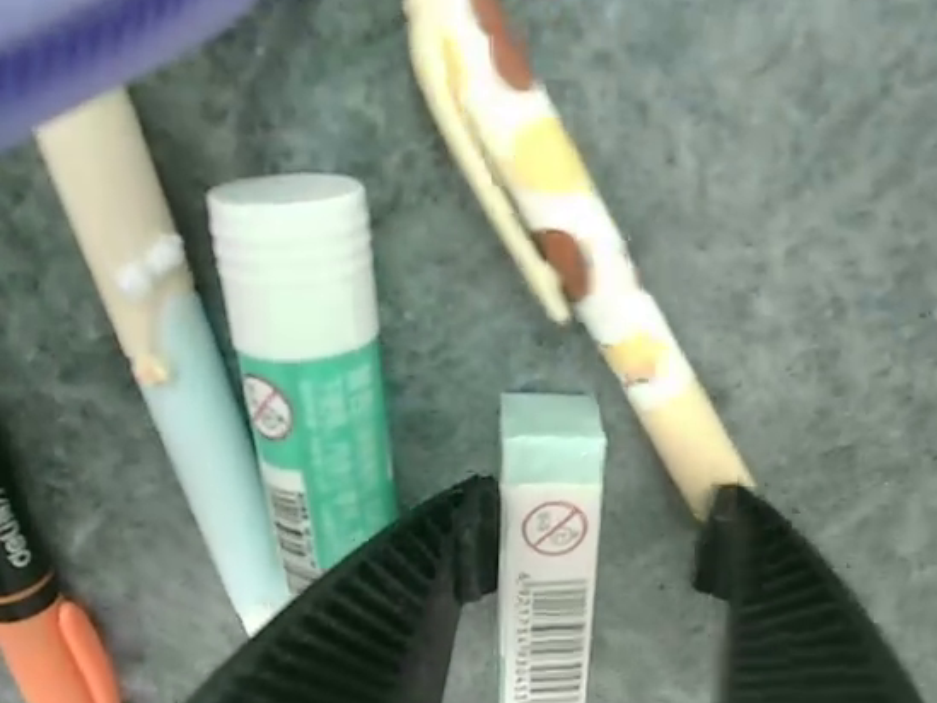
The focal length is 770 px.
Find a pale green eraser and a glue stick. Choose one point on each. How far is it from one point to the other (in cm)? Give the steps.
Pale green eraser: pixel (550, 565), depth ≈ 11.9 cm
Glue stick: pixel (306, 377), depth ≈ 9.8 cm
Offset in the image plane ≈ 4.2 cm
Depth offset = 11.9 − 9.8 = 2.1 cm
Total distance = √(offset in the image plane² + depth offset²) = √(4.2² + 2.1²) = 4.7 cm
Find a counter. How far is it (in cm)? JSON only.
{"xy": [888, 222], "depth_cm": 10.6}
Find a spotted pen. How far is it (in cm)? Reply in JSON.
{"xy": [564, 256], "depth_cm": 10.1}
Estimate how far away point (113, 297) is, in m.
0.101
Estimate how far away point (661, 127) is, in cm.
10.1
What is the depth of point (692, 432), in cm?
11.3
